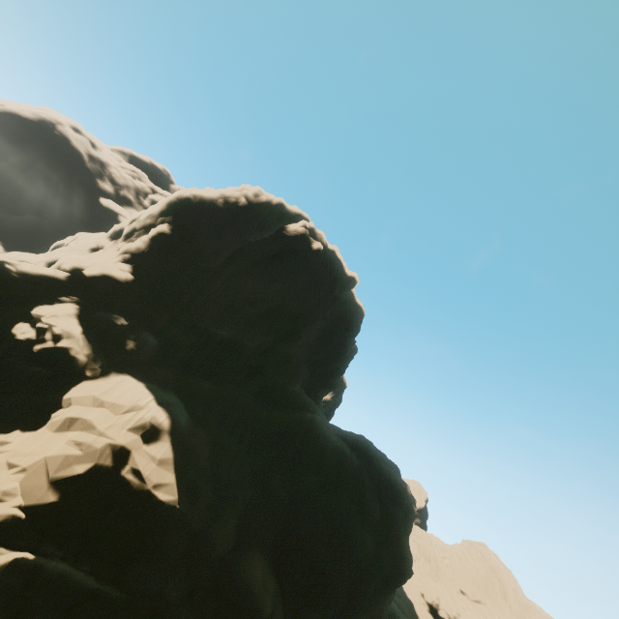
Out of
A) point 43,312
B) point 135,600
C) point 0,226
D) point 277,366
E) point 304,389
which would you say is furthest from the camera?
point 0,226

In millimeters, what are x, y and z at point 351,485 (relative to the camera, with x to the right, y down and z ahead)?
(4443, 18540, 32688)

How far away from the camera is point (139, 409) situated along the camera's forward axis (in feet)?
68.4

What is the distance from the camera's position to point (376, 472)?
36375mm

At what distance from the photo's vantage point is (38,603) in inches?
586

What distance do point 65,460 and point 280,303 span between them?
867 inches

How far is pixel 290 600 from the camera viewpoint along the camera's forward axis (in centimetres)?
2372

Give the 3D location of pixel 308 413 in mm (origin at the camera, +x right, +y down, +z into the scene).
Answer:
(-167, 11968, 35625)

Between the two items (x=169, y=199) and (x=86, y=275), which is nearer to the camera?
(x=86, y=275)

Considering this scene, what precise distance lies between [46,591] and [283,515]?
58.9 ft

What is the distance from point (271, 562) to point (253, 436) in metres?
9.81

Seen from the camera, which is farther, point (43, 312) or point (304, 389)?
point (304, 389)

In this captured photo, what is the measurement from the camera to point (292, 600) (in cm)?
2375

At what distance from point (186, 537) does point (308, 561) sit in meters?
11.3

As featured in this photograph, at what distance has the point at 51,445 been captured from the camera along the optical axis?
1709 cm

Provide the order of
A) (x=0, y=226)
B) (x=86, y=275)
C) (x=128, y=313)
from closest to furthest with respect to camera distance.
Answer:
(x=86, y=275) → (x=128, y=313) → (x=0, y=226)

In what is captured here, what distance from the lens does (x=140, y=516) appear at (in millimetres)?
18203

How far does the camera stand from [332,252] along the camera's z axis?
38.6 meters

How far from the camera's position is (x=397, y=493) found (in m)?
34.2

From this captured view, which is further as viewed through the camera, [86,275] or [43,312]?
[86,275]

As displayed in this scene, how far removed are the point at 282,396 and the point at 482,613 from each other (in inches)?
2656

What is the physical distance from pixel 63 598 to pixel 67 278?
2015 cm

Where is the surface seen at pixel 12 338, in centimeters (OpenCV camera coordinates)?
(-1877, 180, 1953)
